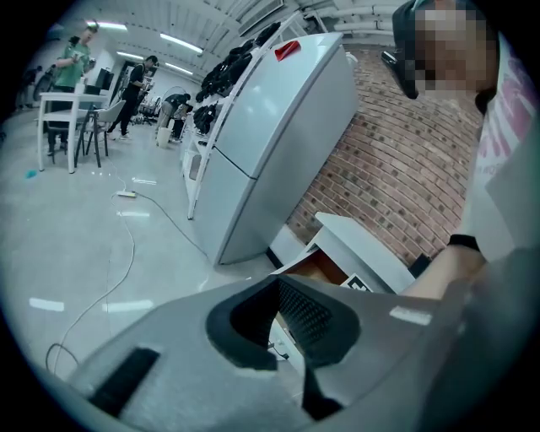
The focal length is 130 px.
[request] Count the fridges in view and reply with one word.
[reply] One
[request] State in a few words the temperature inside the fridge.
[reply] Can't tell from the photo.
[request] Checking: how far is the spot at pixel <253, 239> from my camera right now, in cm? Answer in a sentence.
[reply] That's 90.9 centimetres.
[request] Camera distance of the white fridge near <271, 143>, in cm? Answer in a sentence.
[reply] The depth is 49.4 centimetres.
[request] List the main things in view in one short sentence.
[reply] There is a fridge, a brick-patterned wall, an open drawer, a white cable on the floor, chairs, a table and several people.
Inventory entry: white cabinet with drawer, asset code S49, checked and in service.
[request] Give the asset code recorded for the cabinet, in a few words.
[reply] Asset code S49
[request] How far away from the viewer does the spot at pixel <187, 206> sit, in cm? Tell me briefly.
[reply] 113.1 centimetres, roughly.
